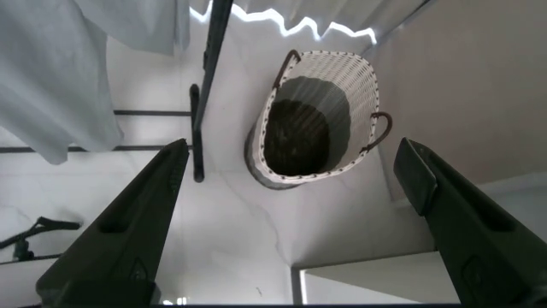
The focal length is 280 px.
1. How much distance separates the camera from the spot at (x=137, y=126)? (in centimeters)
106
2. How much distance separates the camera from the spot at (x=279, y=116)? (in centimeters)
118
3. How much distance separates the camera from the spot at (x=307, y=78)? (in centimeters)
99
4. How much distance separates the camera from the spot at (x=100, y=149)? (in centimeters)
76
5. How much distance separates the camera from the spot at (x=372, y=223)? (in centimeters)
128
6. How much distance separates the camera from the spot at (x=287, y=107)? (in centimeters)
115
